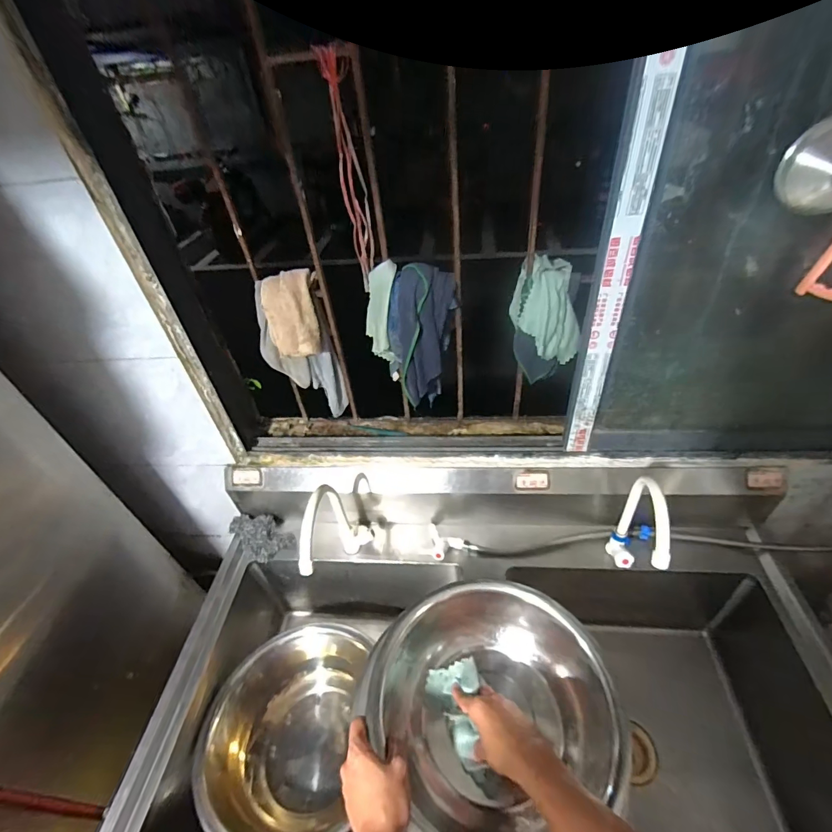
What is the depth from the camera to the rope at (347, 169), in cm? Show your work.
Opposite edges: (320, 44), (368, 289)
Actual size parallel to the image plane ~ 40.5 cm
Size in pixels = sqrt((368 - 320)**2 + (289 - 44)**2) = 250 px
Focal length ~ 420 px
Depth = focal length * actual size / size in pixels = 420 * 40.5 / 250 = 68.0 cm
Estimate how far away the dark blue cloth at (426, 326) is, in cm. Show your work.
Opposite edges: (436, 267), (411, 406)
Actual size parallel to the image plane ~ 28.0 cm
Size in pixels = sqrt((436 - 411)**2 + (406 - 267)**2) = 141 px
Depth = focal length * actual size / size in pixels = 420 * 28.0 / 141 = 83.4 cm
